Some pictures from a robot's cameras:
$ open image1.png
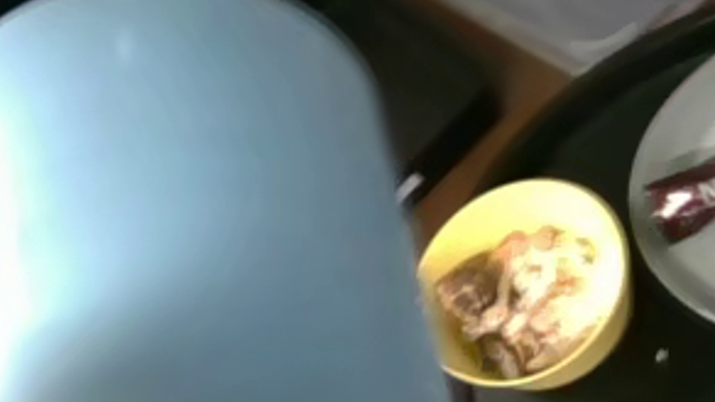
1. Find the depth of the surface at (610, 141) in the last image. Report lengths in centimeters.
50.9cm
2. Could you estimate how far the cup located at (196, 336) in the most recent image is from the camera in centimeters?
7.6cm
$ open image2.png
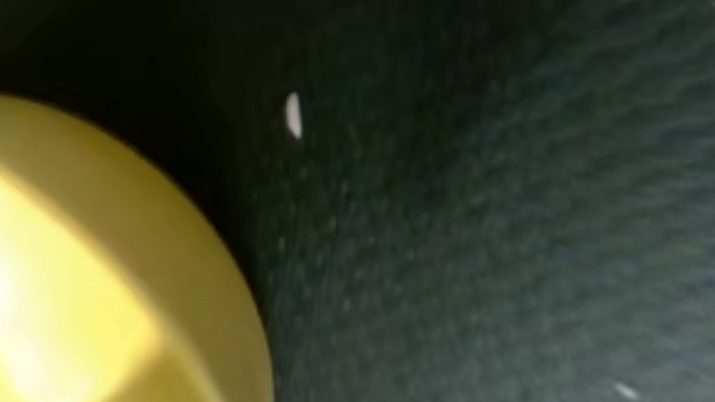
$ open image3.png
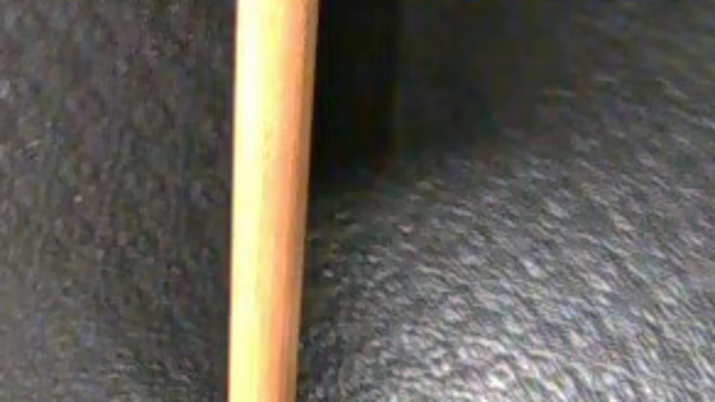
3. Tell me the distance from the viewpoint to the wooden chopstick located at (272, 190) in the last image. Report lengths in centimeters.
7.4cm
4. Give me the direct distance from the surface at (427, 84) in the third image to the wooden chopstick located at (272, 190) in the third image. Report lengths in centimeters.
1.8cm
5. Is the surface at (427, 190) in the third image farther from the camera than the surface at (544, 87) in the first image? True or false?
false
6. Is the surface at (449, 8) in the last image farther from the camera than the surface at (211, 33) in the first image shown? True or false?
false
